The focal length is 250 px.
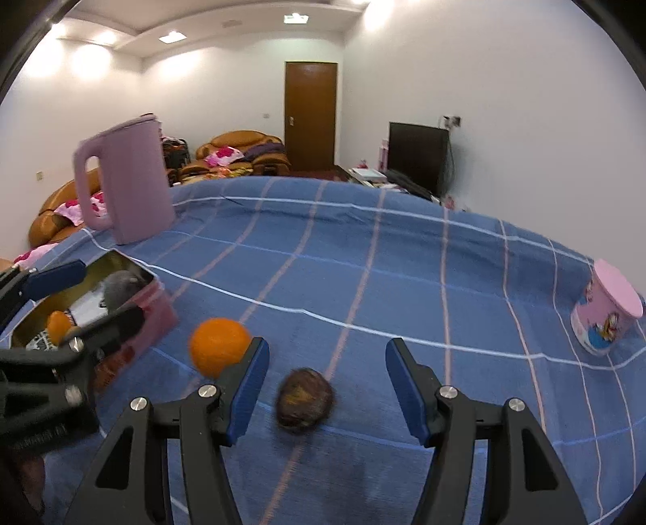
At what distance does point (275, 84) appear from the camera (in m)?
3.099

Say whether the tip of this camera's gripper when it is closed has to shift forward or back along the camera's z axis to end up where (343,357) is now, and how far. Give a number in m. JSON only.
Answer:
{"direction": "forward", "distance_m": 0.053}

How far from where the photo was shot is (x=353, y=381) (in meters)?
0.165

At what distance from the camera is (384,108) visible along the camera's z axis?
2113 millimetres

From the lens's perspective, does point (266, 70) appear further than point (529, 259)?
Yes

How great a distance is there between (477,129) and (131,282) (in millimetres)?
1595

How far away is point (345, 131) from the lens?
3.563 meters

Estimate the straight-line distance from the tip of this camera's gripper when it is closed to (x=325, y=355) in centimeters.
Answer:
5.9

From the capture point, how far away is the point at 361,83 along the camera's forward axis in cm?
252.1

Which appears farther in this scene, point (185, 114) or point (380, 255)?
point (185, 114)

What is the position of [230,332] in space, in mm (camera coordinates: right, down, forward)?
(-64, 37, 156)

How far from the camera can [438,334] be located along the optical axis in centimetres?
20.0

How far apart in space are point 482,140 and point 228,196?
4.510ft

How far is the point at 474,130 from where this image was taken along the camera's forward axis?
3.472 ft

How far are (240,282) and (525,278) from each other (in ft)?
1.146

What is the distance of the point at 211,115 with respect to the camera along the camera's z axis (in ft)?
10.298

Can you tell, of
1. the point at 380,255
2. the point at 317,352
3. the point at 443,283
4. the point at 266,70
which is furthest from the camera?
the point at 266,70

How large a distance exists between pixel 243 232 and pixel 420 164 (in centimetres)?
154.6

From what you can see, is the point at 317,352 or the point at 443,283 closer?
the point at 317,352

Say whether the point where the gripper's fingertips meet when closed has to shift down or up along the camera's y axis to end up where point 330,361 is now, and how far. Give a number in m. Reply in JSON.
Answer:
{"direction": "down", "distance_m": 0.026}

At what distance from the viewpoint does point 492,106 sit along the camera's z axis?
85.1cm

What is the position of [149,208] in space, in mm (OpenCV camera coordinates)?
(-305, -120, 340)

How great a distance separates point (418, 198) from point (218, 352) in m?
0.304

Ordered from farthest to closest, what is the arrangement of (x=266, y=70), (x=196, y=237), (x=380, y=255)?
1. (x=266, y=70)
2. (x=196, y=237)
3. (x=380, y=255)

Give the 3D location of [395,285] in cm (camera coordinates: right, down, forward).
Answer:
(7.4, 0.8, 25.6)

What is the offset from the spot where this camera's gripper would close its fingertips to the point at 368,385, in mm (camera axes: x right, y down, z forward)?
(29, 39, 32)

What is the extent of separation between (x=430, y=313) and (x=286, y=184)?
277 millimetres
